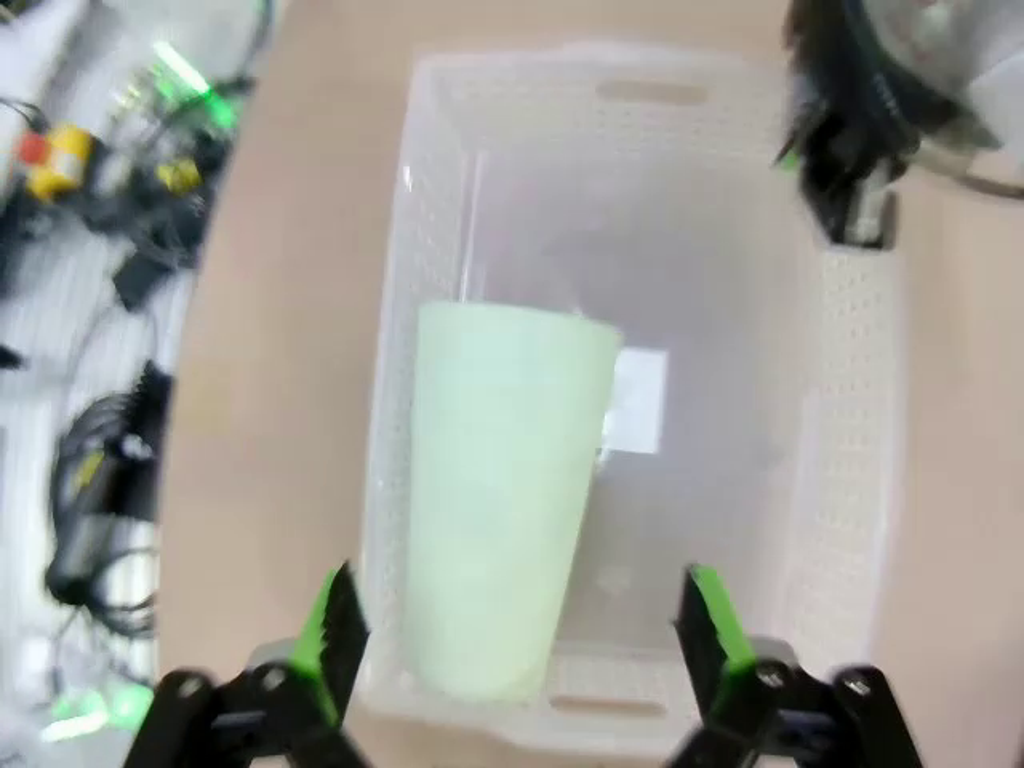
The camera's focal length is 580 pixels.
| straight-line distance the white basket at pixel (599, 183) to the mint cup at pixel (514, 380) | 18 cm |
